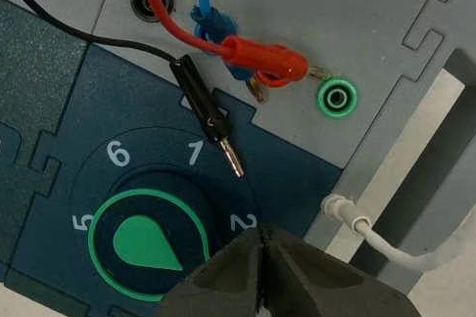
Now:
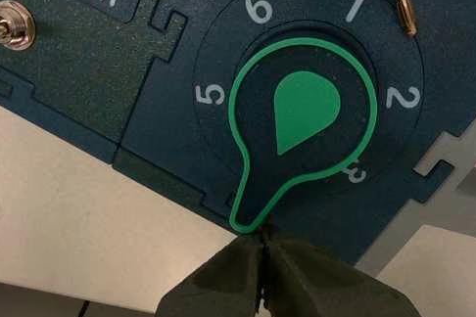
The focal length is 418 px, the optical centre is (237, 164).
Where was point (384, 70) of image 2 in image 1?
[225, 202]
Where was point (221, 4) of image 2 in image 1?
[88, 151]
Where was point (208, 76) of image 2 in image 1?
[82, 208]
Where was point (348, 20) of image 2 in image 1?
[191, 163]
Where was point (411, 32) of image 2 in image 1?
[239, 175]
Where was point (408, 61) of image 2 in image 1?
[243, 194]
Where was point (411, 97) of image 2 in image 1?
[250, 221]
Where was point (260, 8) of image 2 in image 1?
[119, 154]
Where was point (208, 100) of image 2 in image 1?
[83, 227]
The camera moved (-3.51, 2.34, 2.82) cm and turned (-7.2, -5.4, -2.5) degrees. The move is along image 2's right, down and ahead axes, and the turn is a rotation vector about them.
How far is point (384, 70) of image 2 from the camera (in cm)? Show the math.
Same point in image 1: (225, 202)
Lens distortion: small
Corrected for the turn = (225, 202) rotated by (7.2, 5.4, 2.5) degrees = (264, 150)
Parallax in x = 264 − 384 = -120 px
Pixels from centre = 264 − 237 = 27 px
Depth = (focal length × move right − pixels from centre × move ahead) / parallax = (418 × (-3.51) − 27 × 2.82) / (-120) = (-1467.18 − 76.14) / (-120) = -1543.32 / (-120) = 12.9 cm
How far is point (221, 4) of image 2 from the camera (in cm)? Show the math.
Same point in image 1: (88, 151)
Lens distortion: small
Corrected for the turn = (88, 151) rotated by (7.2, 5.4, 2.5) degrees = (131, 93)
Parallax in x = 131 − 221 = -90 px
Pixels from centre = 131 − 237 = -106 px
Depth = (focal length × move right − pixels from centre × move ahead) / parallax = (418 × (-3.51) − (-106) × 2.82) / (-90) = (-1467.18 − (-298.92)) / (-90) = -1168.26 / (-90) = 13.0 cm
